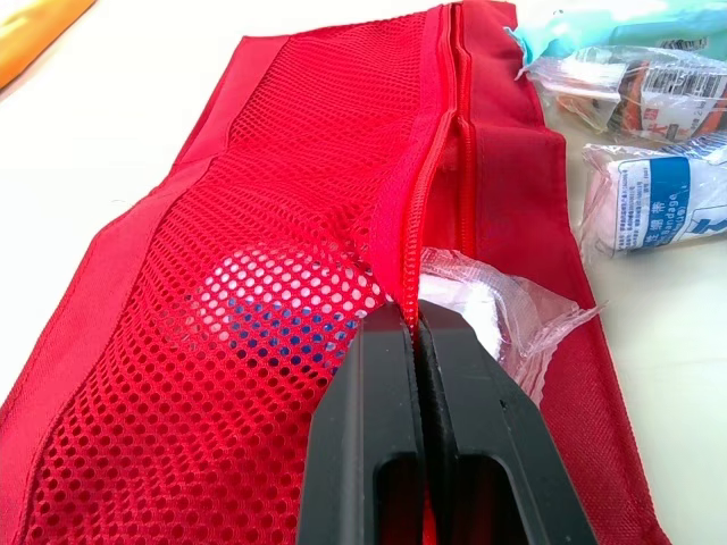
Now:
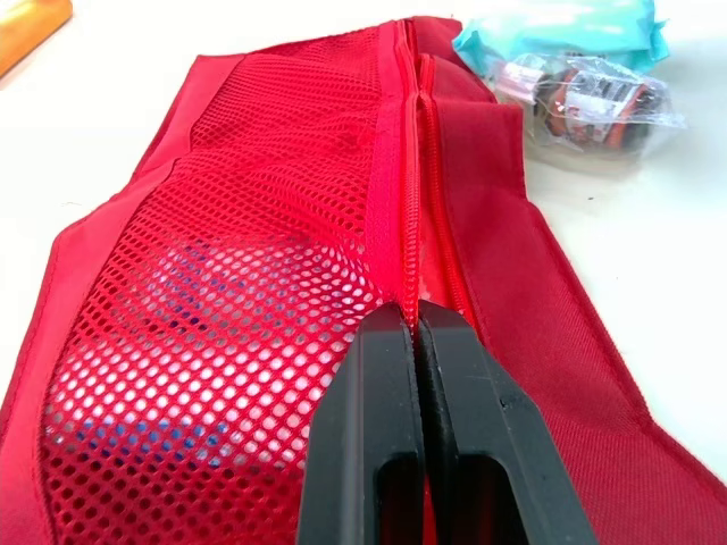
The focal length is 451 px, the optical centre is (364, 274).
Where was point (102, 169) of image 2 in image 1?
[142, 135]
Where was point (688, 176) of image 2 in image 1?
out of view
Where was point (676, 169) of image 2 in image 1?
out of view
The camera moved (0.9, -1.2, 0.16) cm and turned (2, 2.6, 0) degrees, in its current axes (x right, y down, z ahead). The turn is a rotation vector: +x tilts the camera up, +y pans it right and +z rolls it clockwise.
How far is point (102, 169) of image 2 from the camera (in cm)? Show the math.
In image 1: (142, 135)
Lens distortion: small
Corrected for the turn = (142, 135) rotated by (-2, -2.6, 0) degrees = (118, 149)
Disparity in y = 149 - 169 = -20 px
Pixels from centre = 149 - 274 = -125 px
Depth = (focal length · move down - pixels from centre · move ahead) / disparity = (451 · (-1.2) - (-125) · 0.16) / (-20) = (-541.2 - (-20)) / (-20) = -521.2 / (-20) = 26.1 cm
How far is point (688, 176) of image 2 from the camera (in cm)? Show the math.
In image 1: out of view, so can't triangulate
Depth ≈ 17.4 cm
